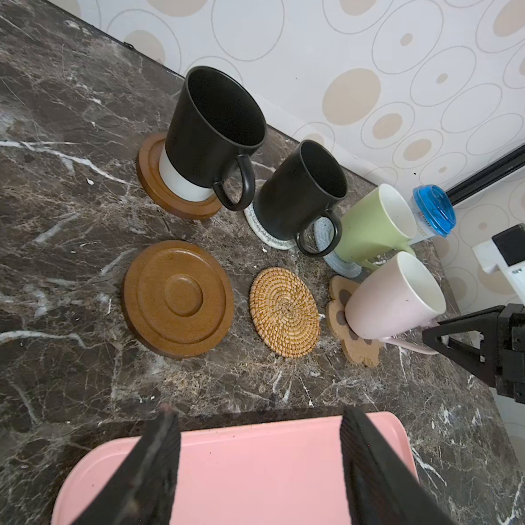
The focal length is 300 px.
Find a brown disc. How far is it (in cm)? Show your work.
Pixel: (178, 293)
Edges: (176, 240), (180, 358)
Size in pixels = sqrt((180 - 176)**2 + (358 - 240)**2) = 118 px
True size ~ 10.8 cm
Distance from the camera = focal length * true size / size in pixels = 300 * 10.8 / 118 = 27.5 cm
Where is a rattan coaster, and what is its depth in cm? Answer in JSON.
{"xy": [283, 306], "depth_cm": 36.5}
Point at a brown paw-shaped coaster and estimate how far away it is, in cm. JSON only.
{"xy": [360, 349], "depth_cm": 41.4}
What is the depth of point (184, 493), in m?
0.229
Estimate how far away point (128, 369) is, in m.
0.245
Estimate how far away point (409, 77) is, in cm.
52.8
